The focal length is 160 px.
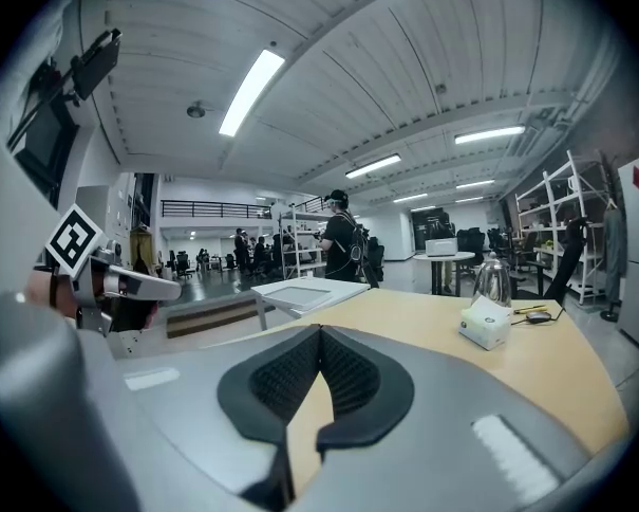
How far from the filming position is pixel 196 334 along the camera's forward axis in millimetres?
1763

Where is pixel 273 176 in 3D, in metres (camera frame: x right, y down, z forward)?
(-1.085, -1.838, 3.376)

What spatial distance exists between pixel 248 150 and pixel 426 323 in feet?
10.54

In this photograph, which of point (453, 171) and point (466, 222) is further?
point (466, 222)

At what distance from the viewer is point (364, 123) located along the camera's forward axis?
1.89m

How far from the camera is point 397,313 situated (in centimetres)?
61.1

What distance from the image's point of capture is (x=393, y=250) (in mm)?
5480

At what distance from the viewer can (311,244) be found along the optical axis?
4.02 meters

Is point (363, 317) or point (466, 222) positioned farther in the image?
point (466, 222)

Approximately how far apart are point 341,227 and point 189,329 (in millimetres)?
2423

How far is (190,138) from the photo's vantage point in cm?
165.0

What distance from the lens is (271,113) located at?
5.217ft

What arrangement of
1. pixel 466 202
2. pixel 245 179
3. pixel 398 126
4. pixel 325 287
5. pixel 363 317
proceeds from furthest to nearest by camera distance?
pixel 466 202
pixel 245 179
pixel 398 126
pixel 325 287
pixel 363 317

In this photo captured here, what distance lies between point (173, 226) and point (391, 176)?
332.97 inches

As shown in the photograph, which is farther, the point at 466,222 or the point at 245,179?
the point at 466,222

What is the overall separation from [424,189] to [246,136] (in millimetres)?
5191

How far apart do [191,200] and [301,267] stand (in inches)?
248.40

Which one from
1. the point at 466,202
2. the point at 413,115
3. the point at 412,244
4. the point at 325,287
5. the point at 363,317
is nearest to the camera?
the point at 363,317

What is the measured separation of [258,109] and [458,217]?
19.656 ft

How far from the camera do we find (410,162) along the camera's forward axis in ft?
9.94

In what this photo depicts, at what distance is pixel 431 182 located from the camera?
13.123 ft

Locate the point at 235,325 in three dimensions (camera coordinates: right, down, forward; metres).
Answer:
(-1.234, 1.024, 2.109)

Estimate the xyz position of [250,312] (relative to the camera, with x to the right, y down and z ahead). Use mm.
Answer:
(-1099, 914, 2400)
